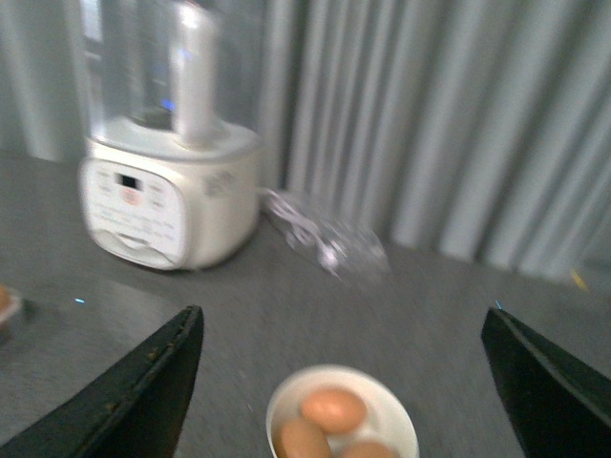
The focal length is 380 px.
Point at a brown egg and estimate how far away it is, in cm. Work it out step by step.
Location: (336, 409)
Edges: (312, 392), (357, 426)
Size in the image = √((357 - 312)² + (426 - 392)²) = 56 px
Real size ≈ 4.6 cm
Depth = focal length × real size / size in the image = 380 × 4.6 / 56 = 31.2 cm
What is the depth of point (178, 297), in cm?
48.9
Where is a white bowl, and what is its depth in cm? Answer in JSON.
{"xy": [387, 425], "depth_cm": 33.0}
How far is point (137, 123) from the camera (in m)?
0.509
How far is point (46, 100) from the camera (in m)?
0.757
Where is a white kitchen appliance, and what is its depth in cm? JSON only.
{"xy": [170, 174], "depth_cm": 44.2}
